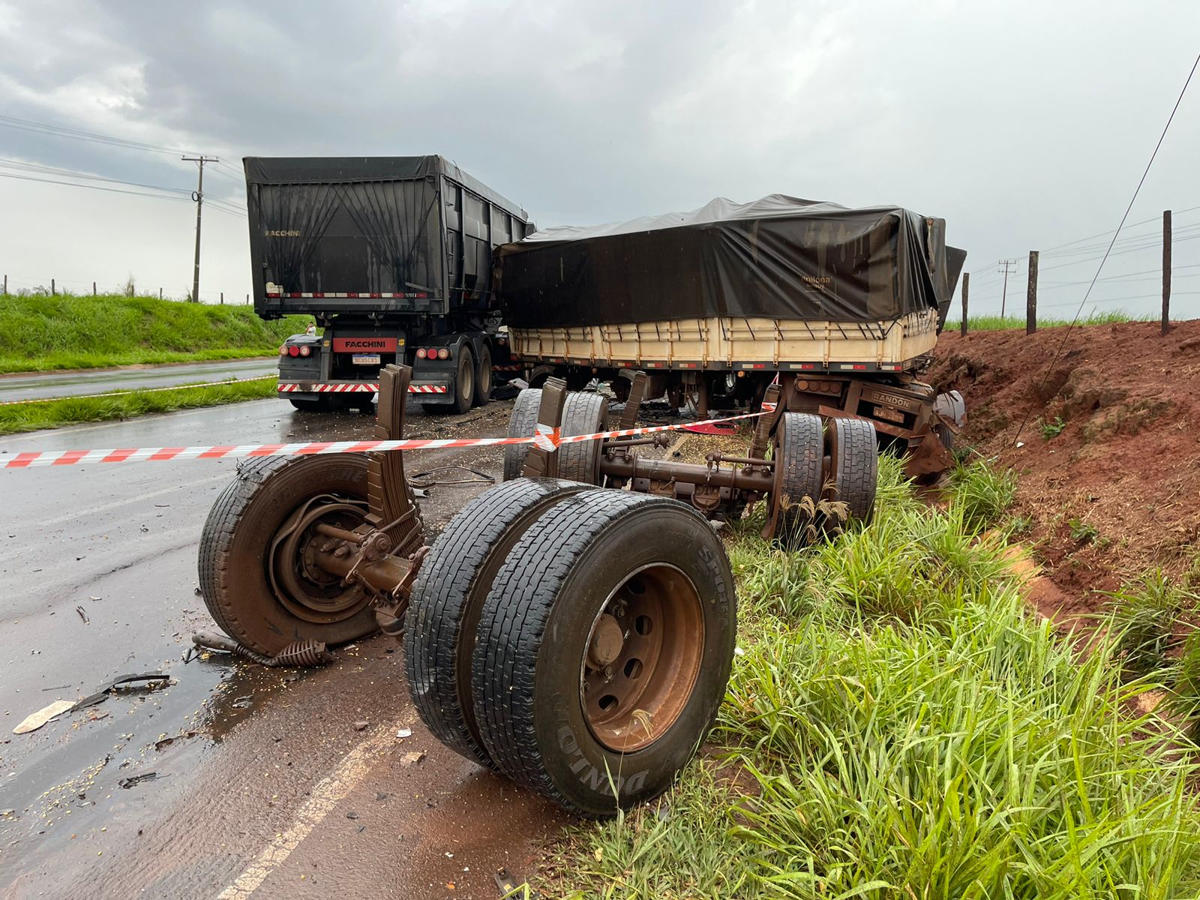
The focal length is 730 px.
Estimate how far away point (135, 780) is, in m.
2.607
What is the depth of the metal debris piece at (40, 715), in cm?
303.7
